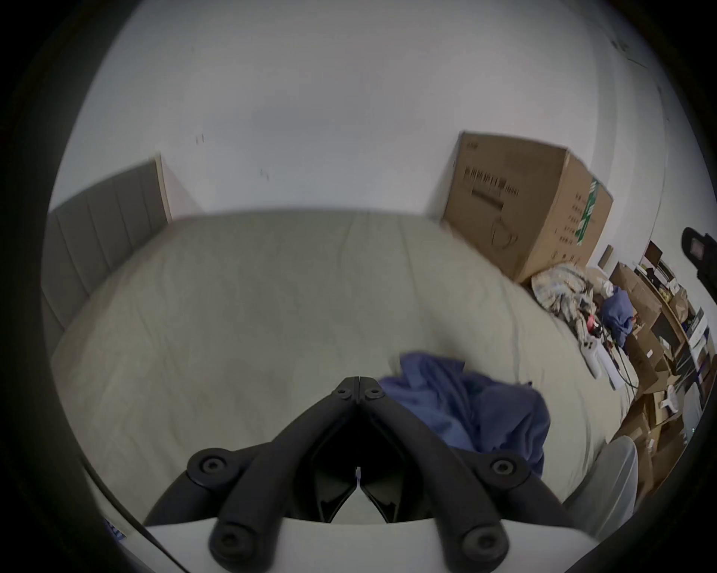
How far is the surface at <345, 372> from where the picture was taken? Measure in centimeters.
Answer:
31.3 cm
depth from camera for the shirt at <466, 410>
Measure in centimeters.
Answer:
23.1 cm
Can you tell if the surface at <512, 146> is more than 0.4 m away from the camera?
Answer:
yep
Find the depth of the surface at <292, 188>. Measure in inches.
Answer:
35.1 in
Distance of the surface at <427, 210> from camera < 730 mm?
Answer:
nope
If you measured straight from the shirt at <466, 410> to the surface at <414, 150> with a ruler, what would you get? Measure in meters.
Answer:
1.029 m
